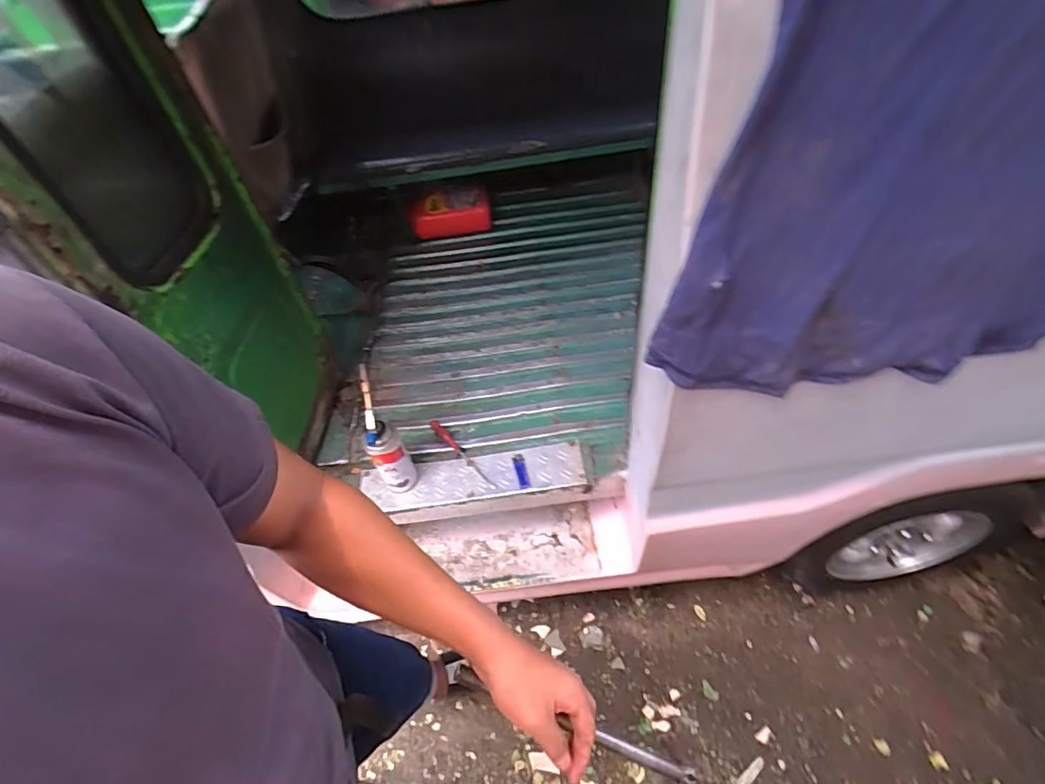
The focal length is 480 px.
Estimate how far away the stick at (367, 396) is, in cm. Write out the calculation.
Edges: (362, 363), (371, 431)
Real size across the line of sight ≈ 12.3 cm
Size in the image = sqrt((371 - 362)^2 + (431 - 363)^2) = 69 px
Distance = focal length * real size / size in the image = 480 * 12.3 / 69 = 85.6 cm
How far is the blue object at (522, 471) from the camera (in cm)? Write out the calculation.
Edges: (516, 454), (526, 489)
Real size across the line of sight ≈ 7.5 cm
Size in the image = sqrt((526 - 516)^2 + (489 - 454)^2) = 36 px
Distance = focal length * real size / size in the image = 480 * 7.5 / 36 = 100.0 cm
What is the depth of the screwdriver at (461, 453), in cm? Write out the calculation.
Edges: (431, 422), (497, 488)
Real size across the line of sight ≈ 20.3 cm
Size in the image = sqrt((497 - 431)^2 + (488 - 422)^2) = 93 px
Distance = focal length * real size / size in the image = 480 * 20.3 / 93 = 104.8 cm
